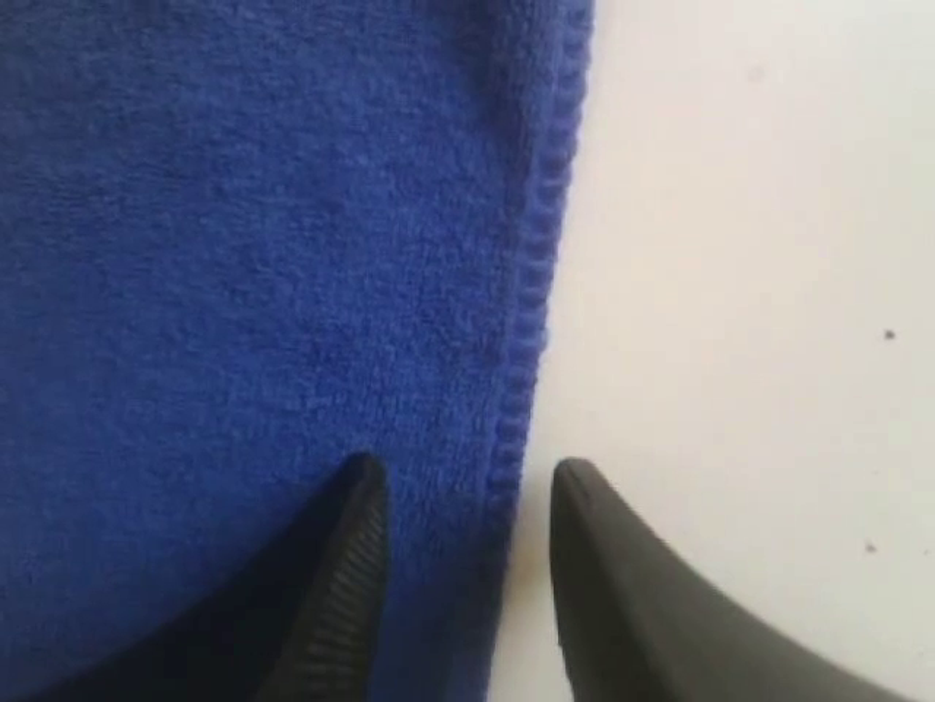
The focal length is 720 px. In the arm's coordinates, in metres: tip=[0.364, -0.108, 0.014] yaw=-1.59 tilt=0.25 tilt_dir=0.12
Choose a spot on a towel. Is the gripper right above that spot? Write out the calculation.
Towel: at (281, 211)
Spot straight below the gripper: (463, 481)
Error right in the picture ≈ -0.034 m
Error up in the picture ≈ 0.049 m
Picture right, in the arm's axes = (cos(yaw), sin(yaw)) = (cos(-1.59), sin(-1.59)) = (-0.019, -1.000)
Picture up, in the arm's axes = (-sin(yaw), cos(yaw)) = (1.000, -0.019)
Move = error right × picture right + error up × picture up = -0.034 × (-0.019, -1.000) + 0.049 × (1.000, -0.019) = (0.050, 0.033) m
New position = tip + move = (0.364, -0.108) + (0.050, 0.033) = (0.414, -0.075) m
Distance to move = √(0.050² + 0.033²) = 0.060 m
Lined up (within 0.02 m)? 0.060 ≥ 0.02, so no
